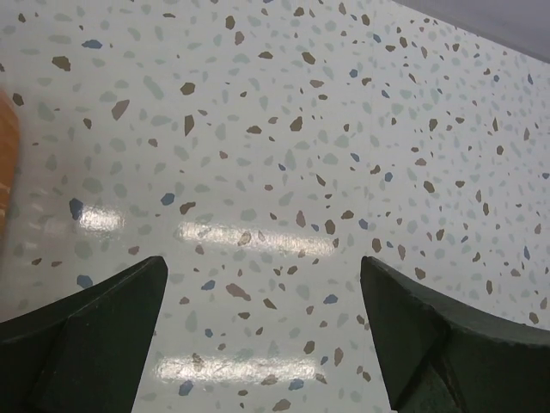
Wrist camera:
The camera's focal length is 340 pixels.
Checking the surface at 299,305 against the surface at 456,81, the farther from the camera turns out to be the surface at 456,81.
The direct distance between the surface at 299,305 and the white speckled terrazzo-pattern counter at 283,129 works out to 0.216 meters.
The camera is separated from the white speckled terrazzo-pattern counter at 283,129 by 0.425 meters.
